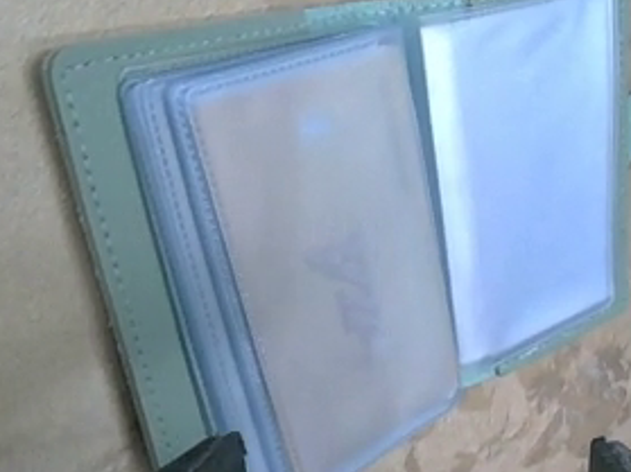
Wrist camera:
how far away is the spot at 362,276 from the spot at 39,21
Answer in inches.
approximately 3.2 inches
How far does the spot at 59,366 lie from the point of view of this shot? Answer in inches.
approximately 6.8 inches
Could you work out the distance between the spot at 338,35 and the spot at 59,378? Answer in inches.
approximately 3.5 inches
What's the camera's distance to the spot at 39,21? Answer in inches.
approximately 6.5 inches
